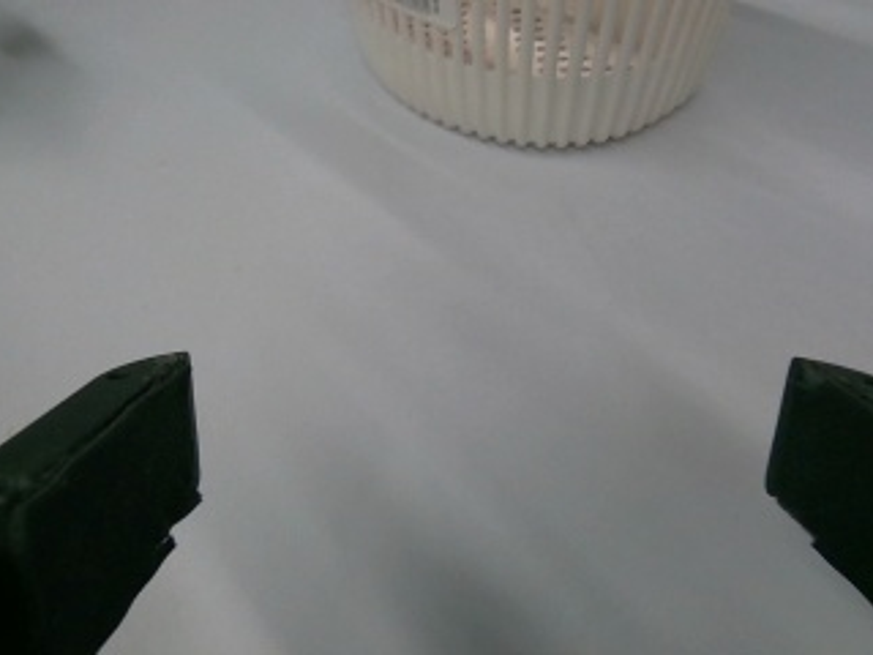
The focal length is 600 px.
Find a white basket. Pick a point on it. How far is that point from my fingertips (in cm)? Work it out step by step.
Where the fingertips would meet: pixel (468, 361), depth ~ 11.2 cm
White basket: pixel (604, 58), depth ~ 18.6 cm
Forward = object depth - fingertip depth = 18.6 - 11.2 = 7.4 cm
Right of the fingertips ~ 4.9 cm
Down from the fingertips ~ -9.1 cm
Distance = sqrt(forward**2 + right**2 + down**2) = sqrt(7.4**2 + 4.9**2 + (-9.1)**2) = 12.7 cm
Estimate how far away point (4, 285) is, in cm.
20.3
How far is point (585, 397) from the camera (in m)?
0.158
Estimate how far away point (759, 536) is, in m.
0.134
